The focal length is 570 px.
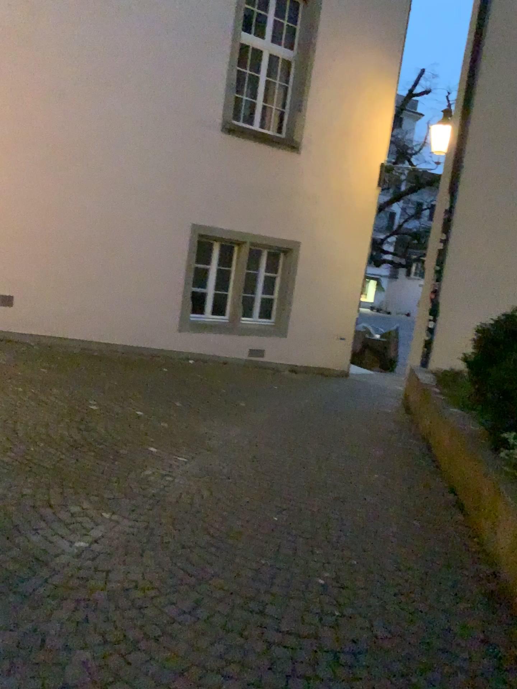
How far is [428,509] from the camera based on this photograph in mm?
3994

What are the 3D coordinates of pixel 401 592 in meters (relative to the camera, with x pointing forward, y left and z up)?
(2.79, -0.70, -1.25)

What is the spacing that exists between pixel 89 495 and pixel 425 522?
7.07 ft

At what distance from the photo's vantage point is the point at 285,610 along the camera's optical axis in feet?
8.24

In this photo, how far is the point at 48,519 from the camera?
309 cm

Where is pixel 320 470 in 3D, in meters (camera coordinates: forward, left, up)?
(4.55, -0.50, -1.07)

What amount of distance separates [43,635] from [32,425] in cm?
247

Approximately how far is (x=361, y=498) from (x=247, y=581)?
1.52 m

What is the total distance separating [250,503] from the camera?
3.72m

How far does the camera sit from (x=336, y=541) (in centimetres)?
327

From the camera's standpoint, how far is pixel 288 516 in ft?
11.6

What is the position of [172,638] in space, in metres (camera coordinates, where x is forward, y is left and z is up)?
(2.25, 0.34, -1.18)

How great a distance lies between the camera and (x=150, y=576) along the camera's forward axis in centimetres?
268

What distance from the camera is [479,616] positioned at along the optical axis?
8.68 feet

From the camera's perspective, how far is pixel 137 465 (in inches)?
162
